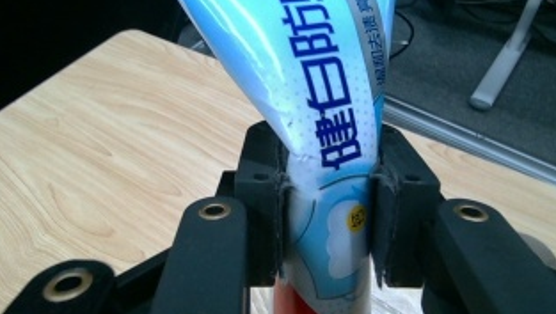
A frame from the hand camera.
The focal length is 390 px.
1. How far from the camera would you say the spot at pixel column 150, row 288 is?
69 millimeters
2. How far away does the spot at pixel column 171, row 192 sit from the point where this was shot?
363 millimeters
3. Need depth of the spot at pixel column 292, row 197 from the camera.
84 millimeters
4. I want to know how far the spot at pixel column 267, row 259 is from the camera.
83 millimeters
